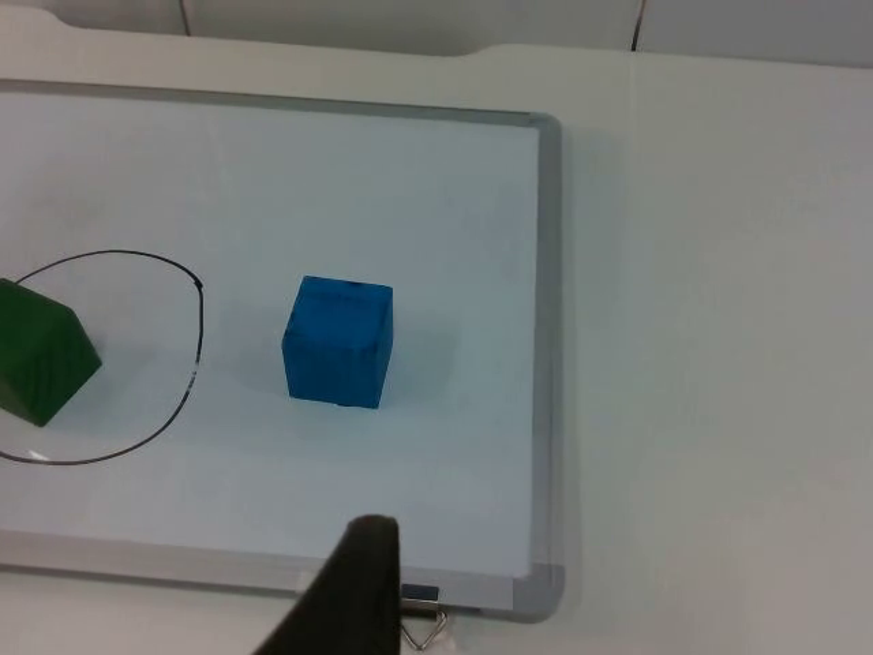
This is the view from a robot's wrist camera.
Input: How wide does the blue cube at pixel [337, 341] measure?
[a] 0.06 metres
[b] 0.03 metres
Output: [a] 0.06 metres
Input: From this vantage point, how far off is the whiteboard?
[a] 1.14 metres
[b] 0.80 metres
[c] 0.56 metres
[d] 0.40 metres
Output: [c] 0.56 metres
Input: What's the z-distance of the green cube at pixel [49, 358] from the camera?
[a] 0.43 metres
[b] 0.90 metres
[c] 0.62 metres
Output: [a] 0.43 metres
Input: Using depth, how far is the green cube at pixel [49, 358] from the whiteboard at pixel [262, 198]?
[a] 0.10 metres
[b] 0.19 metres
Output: [b] 0.19 metres
